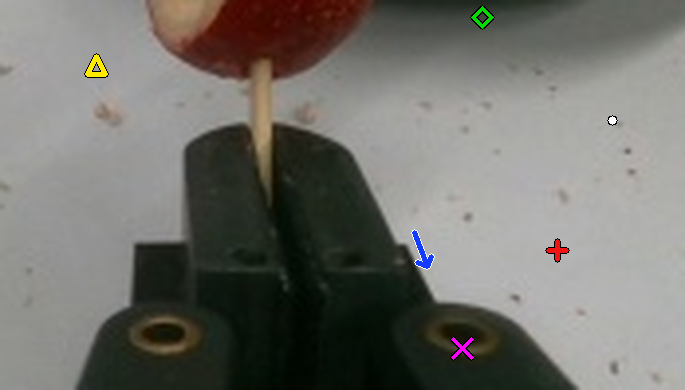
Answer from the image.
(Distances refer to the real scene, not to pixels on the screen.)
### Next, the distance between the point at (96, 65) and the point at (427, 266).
around 7.2 cm

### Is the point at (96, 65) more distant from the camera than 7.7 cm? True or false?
true

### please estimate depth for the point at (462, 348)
around 7.3 cm

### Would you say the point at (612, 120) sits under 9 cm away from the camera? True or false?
false

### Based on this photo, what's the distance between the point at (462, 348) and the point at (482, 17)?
around 13.7 cm

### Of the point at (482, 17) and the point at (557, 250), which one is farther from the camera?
the point at (482, 17)

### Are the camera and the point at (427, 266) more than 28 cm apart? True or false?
false

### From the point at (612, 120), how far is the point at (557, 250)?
around 3.8 cm

